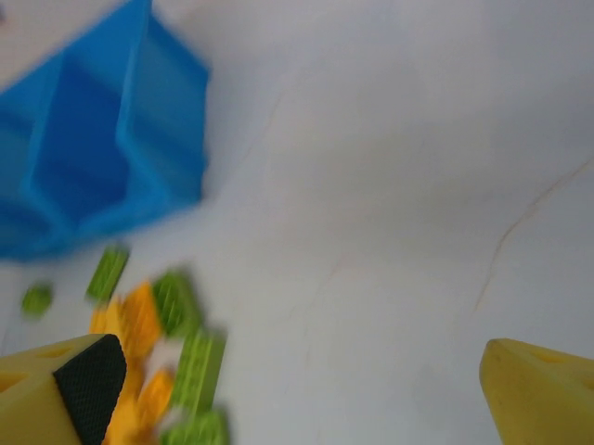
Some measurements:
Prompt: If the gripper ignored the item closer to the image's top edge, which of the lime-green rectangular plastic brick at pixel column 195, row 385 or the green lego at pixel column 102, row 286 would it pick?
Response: the lime-green rectangular plastic brick

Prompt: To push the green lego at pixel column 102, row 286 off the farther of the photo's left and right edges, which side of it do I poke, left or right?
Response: left

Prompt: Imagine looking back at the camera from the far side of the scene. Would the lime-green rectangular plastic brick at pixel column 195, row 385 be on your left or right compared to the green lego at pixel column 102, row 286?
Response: left

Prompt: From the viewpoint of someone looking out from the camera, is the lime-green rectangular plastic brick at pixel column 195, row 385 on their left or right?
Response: left

